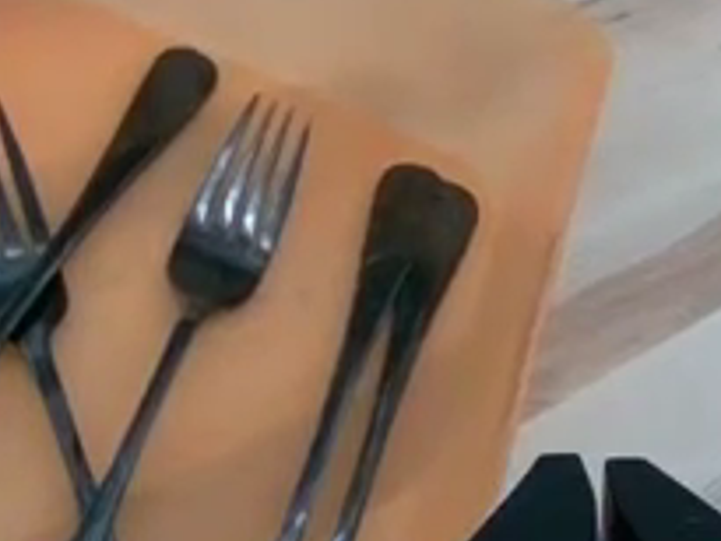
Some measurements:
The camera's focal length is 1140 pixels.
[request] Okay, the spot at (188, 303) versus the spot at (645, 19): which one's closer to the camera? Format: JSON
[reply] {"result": "spot at (188, 303)"}
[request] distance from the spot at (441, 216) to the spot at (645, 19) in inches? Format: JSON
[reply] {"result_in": 5.9}
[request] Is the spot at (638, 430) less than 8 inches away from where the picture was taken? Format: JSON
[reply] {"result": false}
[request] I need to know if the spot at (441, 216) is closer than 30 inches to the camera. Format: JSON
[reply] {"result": true}
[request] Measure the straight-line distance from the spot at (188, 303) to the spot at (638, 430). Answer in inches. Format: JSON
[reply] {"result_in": 5.3}
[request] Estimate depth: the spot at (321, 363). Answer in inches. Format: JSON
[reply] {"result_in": 12.6}
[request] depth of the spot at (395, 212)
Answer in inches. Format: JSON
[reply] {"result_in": 13.7}
